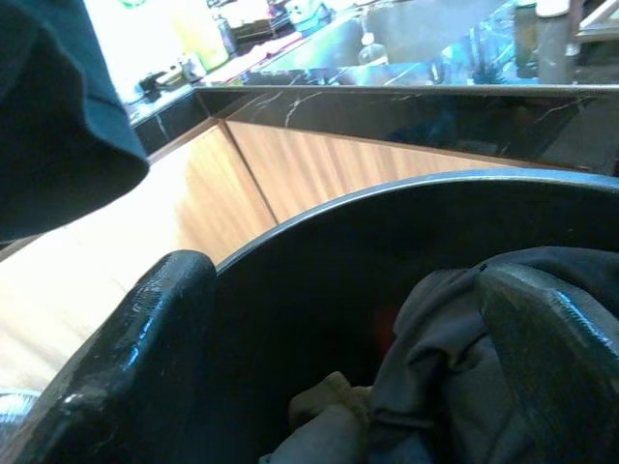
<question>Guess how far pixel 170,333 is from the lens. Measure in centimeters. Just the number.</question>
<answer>7.1</answer>
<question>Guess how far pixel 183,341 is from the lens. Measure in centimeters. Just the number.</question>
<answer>7.7</answer>
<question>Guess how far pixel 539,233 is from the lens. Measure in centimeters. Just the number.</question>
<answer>20.3</answer>
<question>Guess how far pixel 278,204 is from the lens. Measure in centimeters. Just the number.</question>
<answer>117.8</answer>
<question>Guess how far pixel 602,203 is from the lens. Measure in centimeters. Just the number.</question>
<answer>17.2</answer>
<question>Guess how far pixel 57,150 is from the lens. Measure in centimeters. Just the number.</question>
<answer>16.1</answer>
